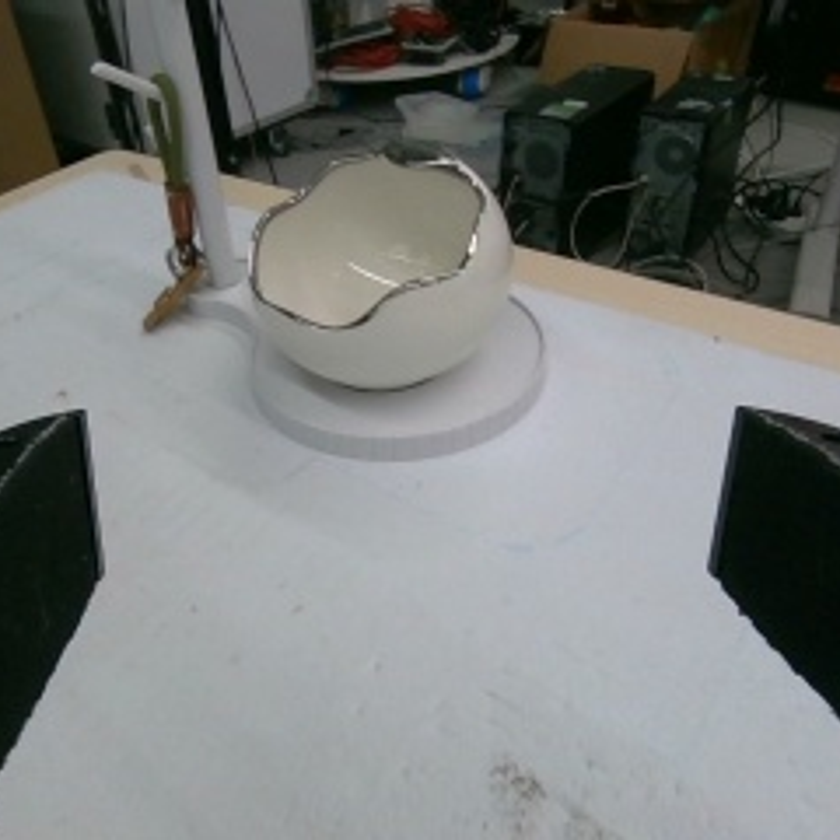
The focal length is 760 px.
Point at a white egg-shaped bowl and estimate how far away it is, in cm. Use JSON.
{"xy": [379, 257], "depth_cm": 42.3}
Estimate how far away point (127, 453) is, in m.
0.406
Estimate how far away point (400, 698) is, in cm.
27.9
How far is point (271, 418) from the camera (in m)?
0.410
